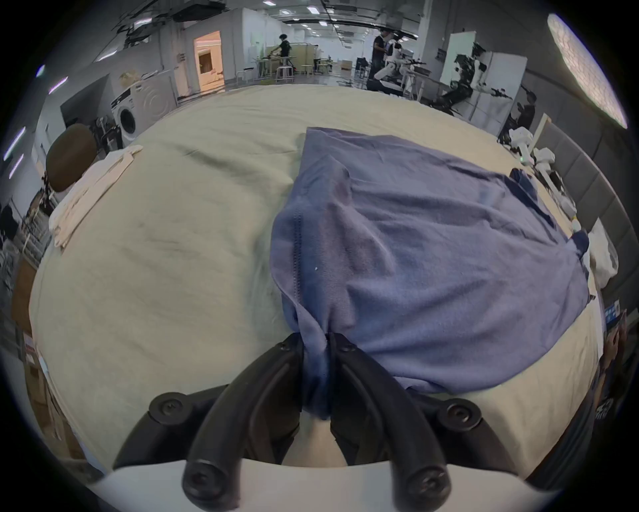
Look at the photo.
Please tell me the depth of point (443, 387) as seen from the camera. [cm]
8.1 centimetres

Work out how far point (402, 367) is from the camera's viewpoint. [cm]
9.0 centimetres

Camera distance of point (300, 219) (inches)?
4.5 inches

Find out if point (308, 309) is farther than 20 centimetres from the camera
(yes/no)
no

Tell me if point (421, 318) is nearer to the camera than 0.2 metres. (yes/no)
yes

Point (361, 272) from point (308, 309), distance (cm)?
4.0 centimetres

